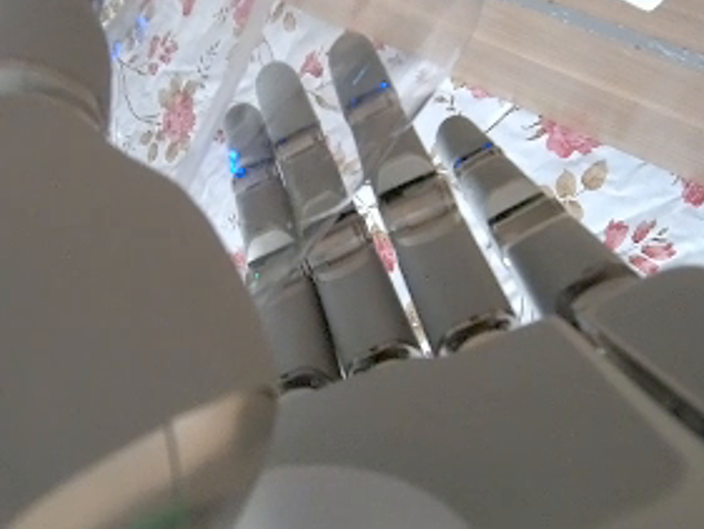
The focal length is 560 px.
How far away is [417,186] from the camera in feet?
0.428

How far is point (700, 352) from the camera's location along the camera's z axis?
68mm

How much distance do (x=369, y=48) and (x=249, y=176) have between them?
39mm

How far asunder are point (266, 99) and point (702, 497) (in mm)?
96

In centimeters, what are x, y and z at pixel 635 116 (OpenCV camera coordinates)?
(17.7, -8.8, 38.1)

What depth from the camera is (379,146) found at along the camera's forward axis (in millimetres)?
129

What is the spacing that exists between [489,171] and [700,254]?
440 mm

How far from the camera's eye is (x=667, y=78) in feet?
0.966

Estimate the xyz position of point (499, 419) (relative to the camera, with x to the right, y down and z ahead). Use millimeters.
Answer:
(15, 15, 62)

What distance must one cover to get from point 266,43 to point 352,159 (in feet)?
0.098

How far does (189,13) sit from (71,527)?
0.100 metres

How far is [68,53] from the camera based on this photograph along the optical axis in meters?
0.076

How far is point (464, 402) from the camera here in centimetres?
6.4

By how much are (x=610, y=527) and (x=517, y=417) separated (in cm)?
1.2

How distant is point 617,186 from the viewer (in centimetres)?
51.7

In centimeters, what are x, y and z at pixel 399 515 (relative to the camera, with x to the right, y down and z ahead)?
(0.4, 2.2, 5.6)

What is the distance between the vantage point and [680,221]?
504 millimetres

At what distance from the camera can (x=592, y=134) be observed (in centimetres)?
49.3
